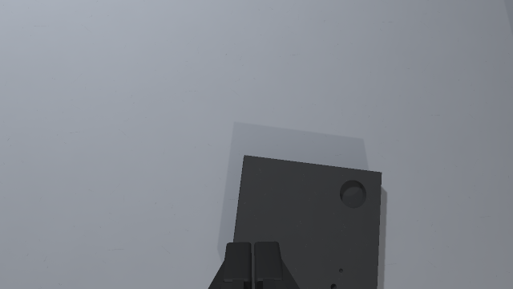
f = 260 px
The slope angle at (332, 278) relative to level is 0 deg.
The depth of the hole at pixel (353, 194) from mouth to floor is 1 cm.
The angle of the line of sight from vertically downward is 10 deg.
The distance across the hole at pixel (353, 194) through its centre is 3 cm.
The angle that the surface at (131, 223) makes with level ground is 0 deg.
